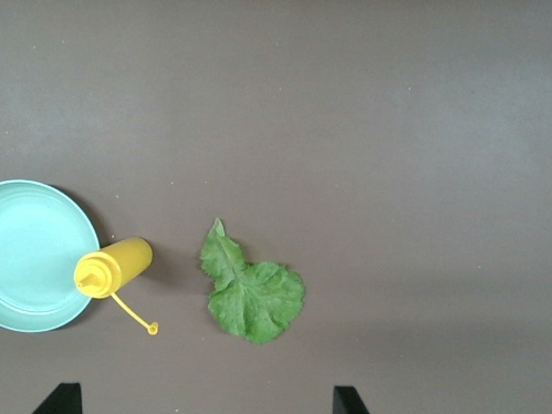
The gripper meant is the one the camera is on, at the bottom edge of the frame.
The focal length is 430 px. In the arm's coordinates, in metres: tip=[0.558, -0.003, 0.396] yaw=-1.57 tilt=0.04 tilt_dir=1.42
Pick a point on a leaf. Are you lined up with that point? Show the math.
Leaf: at (254, 301)
Where the gripper would land: (240, 253)
Offset right in the picture ≈ 0.018 m
Offset up in the picture ≈ -0.064 m
Picture right, in the arm's axes = (cos(yaw), sin(yaw)) = (cos(-1.57), sin(-1.57)) = (0.001, -1.000)
Picture up, in the arm's axes = (-sin(yaw), cos(yaw)) = (1.000, 0.001)
Move = offset right × picture right + offset up × picture up = 0.018 × (0.001, -1.000) + (-0.064) × (1.000, 0.001) = (-0.064, -0.018) m
Target = tip + move = (0.558, -0.003) + (-0.064, -0.018) = (0.494, -0.021) m
Distance to move = √((-0.064)² + (-0.018)²) = 0.066 m
Lined up (within 0.02 m)? 0.066 ≥ 0.02, so no
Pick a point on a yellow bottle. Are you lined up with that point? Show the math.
Yellow bottle: at (105, 270)
Where the gripper would land: (240, 253)
Offset right in the picture ≈ -0.127 m
Offset up in the picture ≈ 0.004 m
Picture right, in the arm's axes = (cos(yaw), sin(yaw)) = (cos(-1.57), sin(-1.57)) = (0.001, -1.000)
Picture up, in the arm's axes = (-sin(yaw), cos(yaw)) = (1.000, 0.001)
Move = offset right × picture right + offset up × picture up = -0.127 × (0.001, -1.000) + 0.004 × (1.000, 0.001) = (0.004, 0.127) m
Target = tip + move = (0.558, -0.003) + (0.004, 0.127) = (0.562, 0.124) m
Distance to move = √(0.004² + 0.127²) = 0.127 m
Lined up (within 0.02 m)? 0.127 ≥ 0.02, so no
